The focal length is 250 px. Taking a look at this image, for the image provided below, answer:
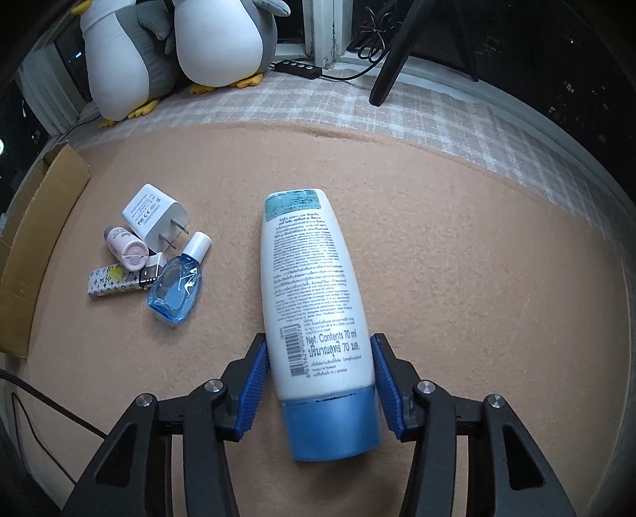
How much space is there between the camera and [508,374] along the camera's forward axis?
4.47 inches

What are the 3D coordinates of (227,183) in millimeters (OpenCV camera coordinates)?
(-68, -70, 165)

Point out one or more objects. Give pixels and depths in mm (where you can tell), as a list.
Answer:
- small pink bottle (124, 247): 112 mm
- tan counter (457, 247): 143 mm
- blue glass bottle (179, 284)
- patterned tube (113, 282): 129 mm
- charger plug (156, 215): 131 mm

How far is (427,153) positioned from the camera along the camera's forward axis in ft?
0.57

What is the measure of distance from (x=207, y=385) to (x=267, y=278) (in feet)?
0.18

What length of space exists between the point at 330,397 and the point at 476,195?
7.06 inches

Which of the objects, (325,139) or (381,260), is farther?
(325,139)

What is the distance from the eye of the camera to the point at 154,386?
0.383 feet

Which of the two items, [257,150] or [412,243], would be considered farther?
[257,150]

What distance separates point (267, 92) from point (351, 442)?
316mm

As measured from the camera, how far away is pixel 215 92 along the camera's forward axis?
0.23m

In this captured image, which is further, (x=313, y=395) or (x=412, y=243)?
(x=412, y=243)

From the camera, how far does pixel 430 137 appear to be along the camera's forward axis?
0.602ft

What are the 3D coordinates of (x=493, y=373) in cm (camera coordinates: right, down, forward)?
(10.8, 6.0, 11.5)

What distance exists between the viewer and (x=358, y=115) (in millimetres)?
193

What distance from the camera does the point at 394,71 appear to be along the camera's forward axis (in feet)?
0.55

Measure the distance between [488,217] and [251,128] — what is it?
8.48 inches

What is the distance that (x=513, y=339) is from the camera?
4.76 inches
